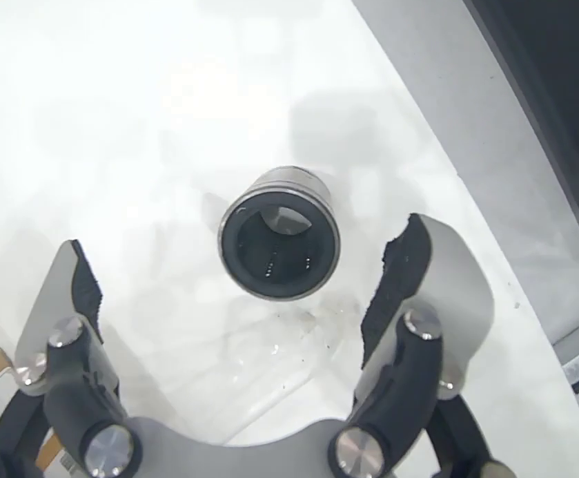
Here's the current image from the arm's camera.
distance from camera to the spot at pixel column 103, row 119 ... 191 mm
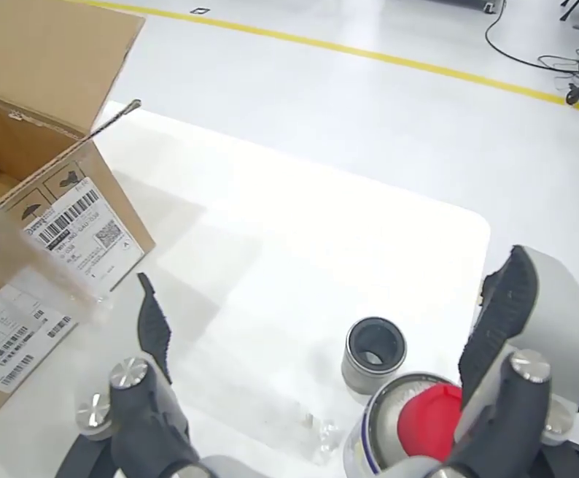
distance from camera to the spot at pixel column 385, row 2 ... 2807 mm
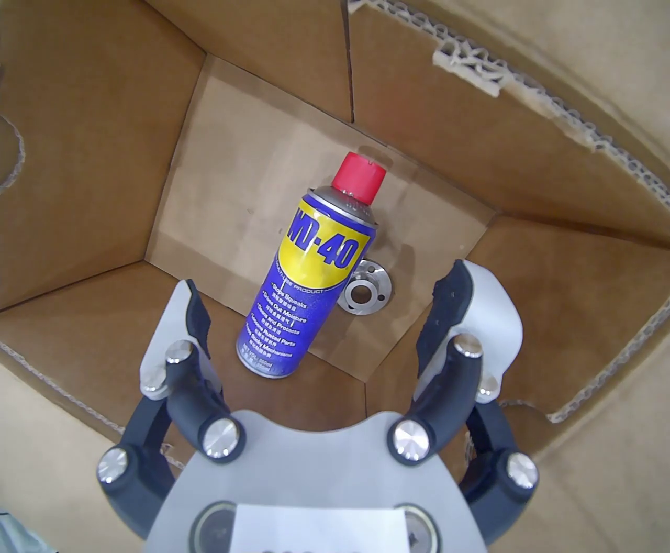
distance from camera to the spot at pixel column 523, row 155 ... 97 mm
